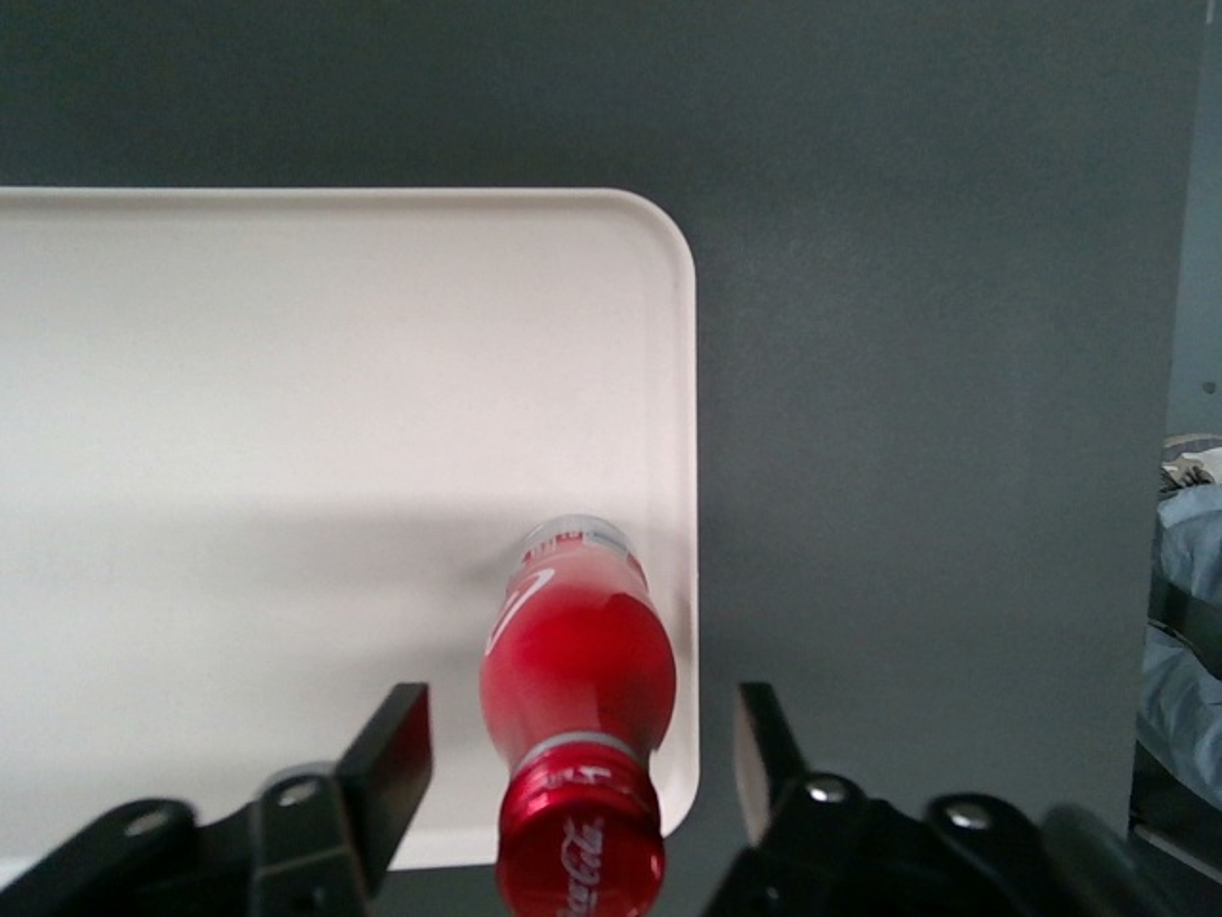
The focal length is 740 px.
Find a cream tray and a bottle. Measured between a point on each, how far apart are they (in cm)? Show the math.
Cream tray: pixel (287, 383), depth: about 28.3 cm
Bottle: pixel (577, 669), depth: about 17.0 cm
Difference in the image plane: about 14.2 cm
Depth difference = 28.3 - 17.0 = 11.3 cm
Total distance = sqrt(difference in the image plane^2 + depth difference^2) = sqrt(14.2^2 + 11.3^2) = 18.1 cm
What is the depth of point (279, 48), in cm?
27.4
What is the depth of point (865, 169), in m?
0.299
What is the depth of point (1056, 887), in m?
0.082
